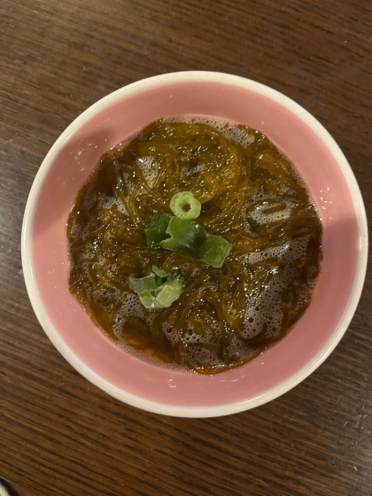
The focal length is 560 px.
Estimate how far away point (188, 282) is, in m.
0.196
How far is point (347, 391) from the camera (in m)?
0.199
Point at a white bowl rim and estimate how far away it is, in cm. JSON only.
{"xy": [183, 408], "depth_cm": 17.3}
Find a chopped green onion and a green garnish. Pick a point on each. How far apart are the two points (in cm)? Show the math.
Chopped green onion: at (196, 242), depth ~ 17.7 cm
Green garnish: at (157, 288), depth ~ 18.1 cm
Offset in the image plane ~ 1.9 cm
Depth offset = 18.1 - 17.7 = 0.4 cm
Distance = sqrt(offset in the image plane**2 + depth offset**2) = sqrt(1.9**2 + 0.4**2) = 1.9 cm
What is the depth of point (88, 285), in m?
0.197
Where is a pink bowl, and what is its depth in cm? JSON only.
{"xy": [325, 197], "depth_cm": 18.4}
